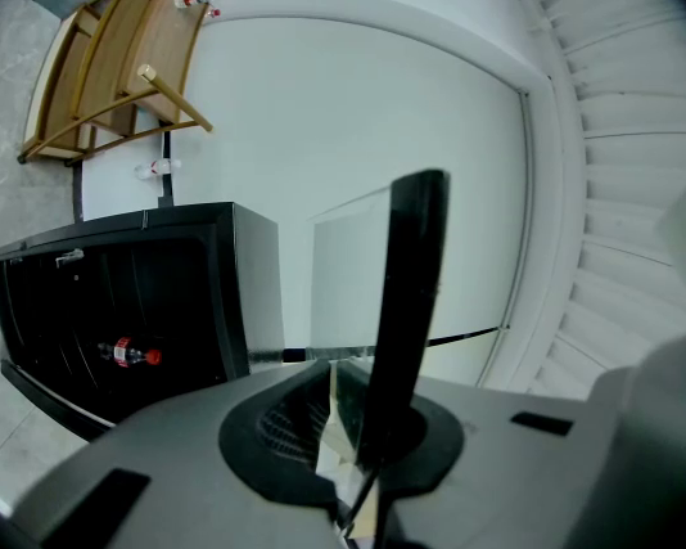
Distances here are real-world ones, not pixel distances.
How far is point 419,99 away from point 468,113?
12.64 inches

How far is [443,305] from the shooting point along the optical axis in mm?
1097

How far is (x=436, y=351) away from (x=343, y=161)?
49.66 inches

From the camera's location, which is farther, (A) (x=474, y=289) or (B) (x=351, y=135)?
(A) (x=474, y=289)

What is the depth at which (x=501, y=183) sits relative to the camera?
0.92 metres

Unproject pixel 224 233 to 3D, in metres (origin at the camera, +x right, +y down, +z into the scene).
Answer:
(-0.121, -0.041, 0.176)

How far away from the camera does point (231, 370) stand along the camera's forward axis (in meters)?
0.20

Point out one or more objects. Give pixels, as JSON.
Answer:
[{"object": "fridge", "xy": [189, 304]}, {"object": "red-capped bottle", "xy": [132, 352]}, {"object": "shelf", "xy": [116, 58]}]

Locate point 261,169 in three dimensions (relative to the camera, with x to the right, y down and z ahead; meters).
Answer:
(-0.336, -0.435, 0.699)

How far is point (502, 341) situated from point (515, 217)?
97.0cm

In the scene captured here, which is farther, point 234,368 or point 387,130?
point 387,130

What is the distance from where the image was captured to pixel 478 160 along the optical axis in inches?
33.67

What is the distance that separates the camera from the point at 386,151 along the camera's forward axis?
768 mm

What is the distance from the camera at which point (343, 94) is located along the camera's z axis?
65.5 cm

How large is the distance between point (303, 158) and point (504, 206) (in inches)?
47.25

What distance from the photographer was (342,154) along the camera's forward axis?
743 mm

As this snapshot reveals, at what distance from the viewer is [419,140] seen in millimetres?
776

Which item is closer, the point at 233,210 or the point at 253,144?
the point at 233,210
